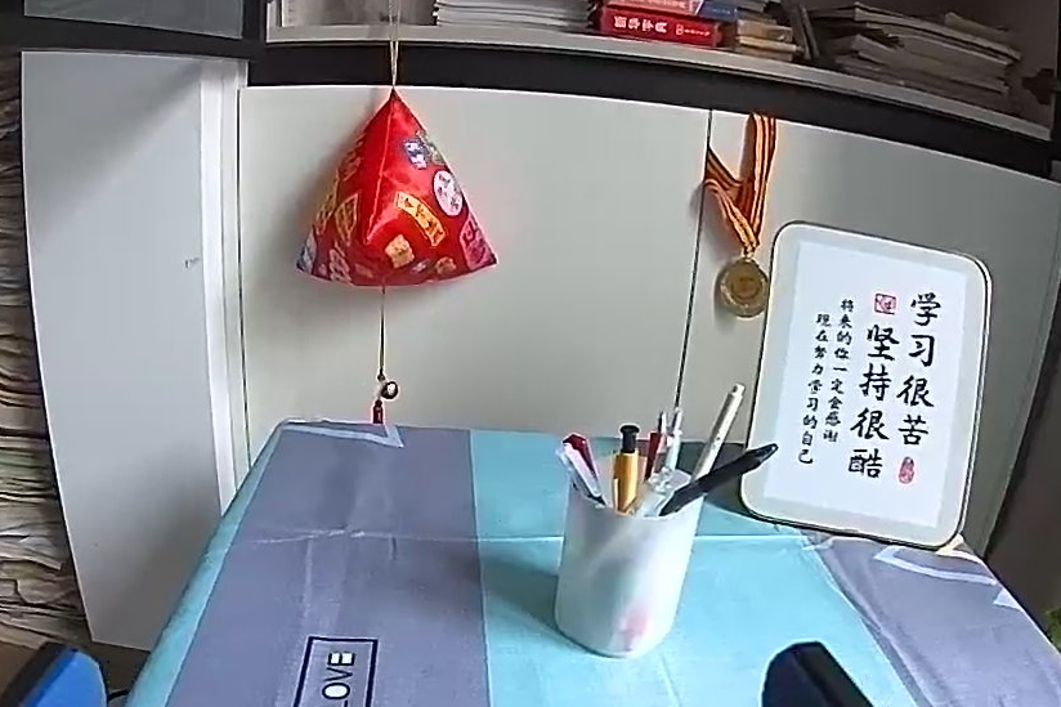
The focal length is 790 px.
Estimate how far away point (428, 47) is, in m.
0.801
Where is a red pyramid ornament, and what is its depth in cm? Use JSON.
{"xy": [392, 219], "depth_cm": 71.1}
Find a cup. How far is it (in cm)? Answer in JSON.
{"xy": [621, 562], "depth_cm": 41.1}
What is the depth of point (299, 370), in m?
0.937
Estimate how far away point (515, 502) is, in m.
0.603
